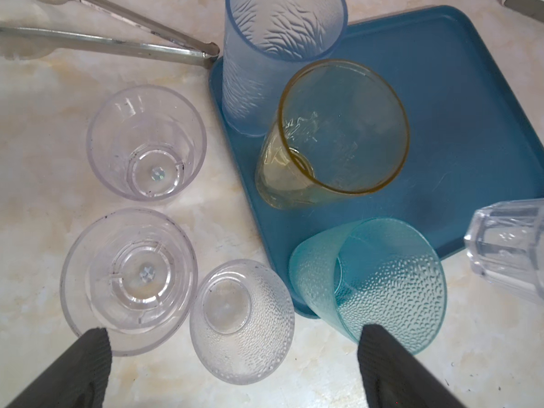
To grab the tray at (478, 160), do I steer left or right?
Looks like right.
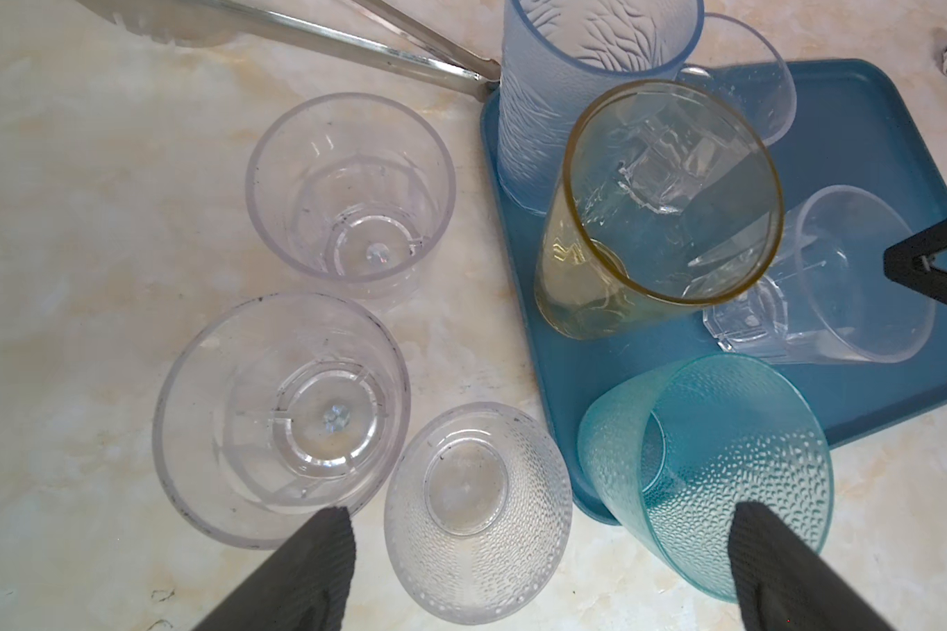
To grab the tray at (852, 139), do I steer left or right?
Looks like right.
